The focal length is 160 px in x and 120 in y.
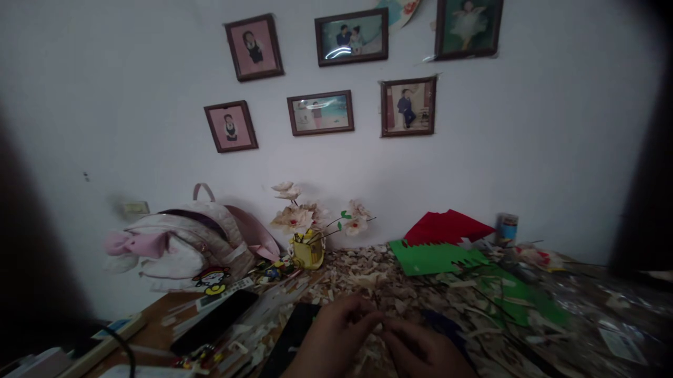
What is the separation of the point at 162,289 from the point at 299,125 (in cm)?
69.5

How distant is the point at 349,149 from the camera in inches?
21.15

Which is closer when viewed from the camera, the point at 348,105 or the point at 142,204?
the point at 348,105

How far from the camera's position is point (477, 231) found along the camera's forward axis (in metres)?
0.562

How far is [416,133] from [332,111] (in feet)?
0.899

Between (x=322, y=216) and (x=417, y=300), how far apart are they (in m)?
0.348

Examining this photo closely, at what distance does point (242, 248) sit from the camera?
51.3 centimetres

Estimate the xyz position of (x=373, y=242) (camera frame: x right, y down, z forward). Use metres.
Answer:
(0.139, 0.273, 0.606)

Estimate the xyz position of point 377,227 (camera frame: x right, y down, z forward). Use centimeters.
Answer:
(15.1, 19.4, 59.3)

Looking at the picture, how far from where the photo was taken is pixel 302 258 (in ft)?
1.694

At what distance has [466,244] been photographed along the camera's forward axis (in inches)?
22.59

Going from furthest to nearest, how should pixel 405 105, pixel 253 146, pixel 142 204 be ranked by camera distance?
pixel 142 204, pixel 253 146, pixel 405 105

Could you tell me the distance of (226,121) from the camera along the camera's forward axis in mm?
564

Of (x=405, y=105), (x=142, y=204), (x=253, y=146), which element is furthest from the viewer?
(x=142, y=204)

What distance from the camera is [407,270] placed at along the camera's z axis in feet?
1.511

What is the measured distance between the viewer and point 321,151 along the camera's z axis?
0.547 m

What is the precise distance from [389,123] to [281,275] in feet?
2.264

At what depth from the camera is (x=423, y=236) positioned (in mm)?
573

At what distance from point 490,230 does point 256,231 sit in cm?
83.5

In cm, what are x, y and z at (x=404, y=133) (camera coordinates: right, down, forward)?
(21.0, -22.1, 50.5)

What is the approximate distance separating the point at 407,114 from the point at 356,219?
0.442 m

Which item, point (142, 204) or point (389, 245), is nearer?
point (389, 245)
